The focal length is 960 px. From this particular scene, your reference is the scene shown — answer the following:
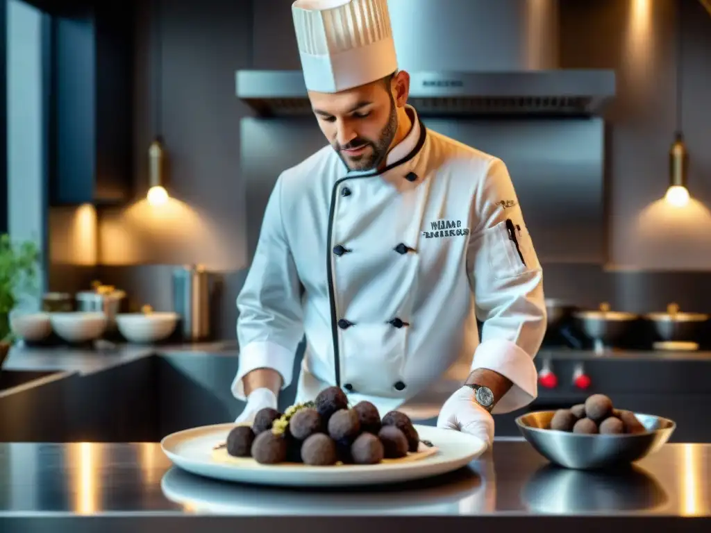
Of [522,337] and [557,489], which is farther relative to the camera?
[522,337]

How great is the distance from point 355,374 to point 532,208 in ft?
7.65

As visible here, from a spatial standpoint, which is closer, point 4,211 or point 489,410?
point 489,410

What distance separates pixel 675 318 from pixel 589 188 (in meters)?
0.70

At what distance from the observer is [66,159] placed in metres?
4.06

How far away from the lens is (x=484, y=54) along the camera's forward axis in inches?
155

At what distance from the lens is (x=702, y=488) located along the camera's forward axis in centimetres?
135

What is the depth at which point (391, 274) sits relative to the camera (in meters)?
2.15

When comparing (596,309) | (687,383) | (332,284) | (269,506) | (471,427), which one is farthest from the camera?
(596,309)

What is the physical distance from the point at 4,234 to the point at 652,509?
3113 millimetres

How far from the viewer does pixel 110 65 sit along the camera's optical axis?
4.23 m

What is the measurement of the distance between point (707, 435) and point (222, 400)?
1.89m

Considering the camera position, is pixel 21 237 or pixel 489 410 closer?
pixel 489 410

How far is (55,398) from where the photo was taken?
295 cm

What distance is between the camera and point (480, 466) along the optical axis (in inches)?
58.6

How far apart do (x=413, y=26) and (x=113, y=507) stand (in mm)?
3082

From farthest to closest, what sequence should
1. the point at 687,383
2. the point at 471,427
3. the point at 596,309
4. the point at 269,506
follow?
1. the point at 596,309
2. the point at 687,383
3. the point at 471,427
4. the point at 269,506

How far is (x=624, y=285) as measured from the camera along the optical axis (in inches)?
170

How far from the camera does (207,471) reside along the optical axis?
4.35ft

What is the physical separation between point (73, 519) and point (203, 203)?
3.36 m

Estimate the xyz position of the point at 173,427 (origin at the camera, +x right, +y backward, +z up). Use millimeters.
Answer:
(-736, -3861, -652)

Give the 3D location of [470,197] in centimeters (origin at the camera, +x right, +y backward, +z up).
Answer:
(25, -212, 15)

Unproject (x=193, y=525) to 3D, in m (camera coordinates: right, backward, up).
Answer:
(-0.20, -1.18, -0.32)
